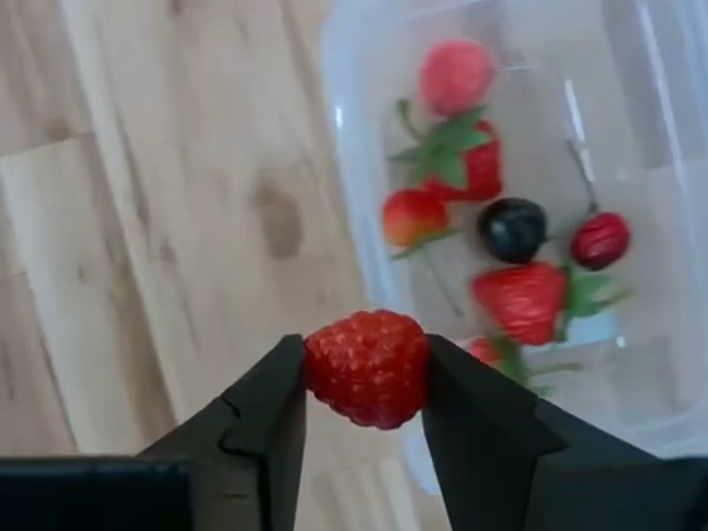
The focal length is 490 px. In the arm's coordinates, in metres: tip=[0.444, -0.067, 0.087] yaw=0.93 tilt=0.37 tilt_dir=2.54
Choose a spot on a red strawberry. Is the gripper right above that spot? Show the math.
Red strawberry: pixel (367, 364)
Going straight down, the gripper lands at: (371, 361)
Offset right in the image: about -0.003 m
Offset up in the image: about 0.002 m
Image right, in the arm's axes = (cos(yaw), sin(yaw)) = (cos(0.93), sin(0.93)) = (0.598, 0.802)
Image up, in the arm's axes = (-sin(yaw), cos(yaw)) = (-0.802, 0.598)
Move = offset right * image right + offset up * image up = -0.003 * (0.598, 0.802) + 0.002 * (-0.802, 0.598) = (-0.003, -0.001) m
Target = tip + move = (0.444, -0.067) + (-0.003, -0.001) = (0.441, -0.068) m
Distance to move = sqrt((-0.003)^2 + (-0.001)^2) = 0.003 m
Lined up (within 0.02 m)? 0.003 < 0.02, so yes
